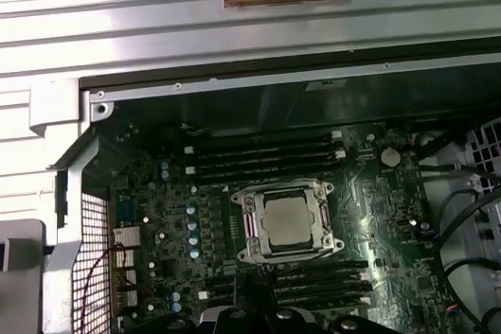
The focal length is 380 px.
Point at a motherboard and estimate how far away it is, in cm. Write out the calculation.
Position in the image: (325, 204)
Endpoints: (118, 246), (433, 237)
Apparent size = √((433 − 118)² + (246 − 237)²) = 315 px
Real size ≈ 30.1 cm
Distance from the camera = focal length × real size / apparent size = 380 × 30.1 / 315 = 36.3 cm
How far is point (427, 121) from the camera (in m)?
0.412
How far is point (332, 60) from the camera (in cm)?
24.7
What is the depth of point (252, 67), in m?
0.246
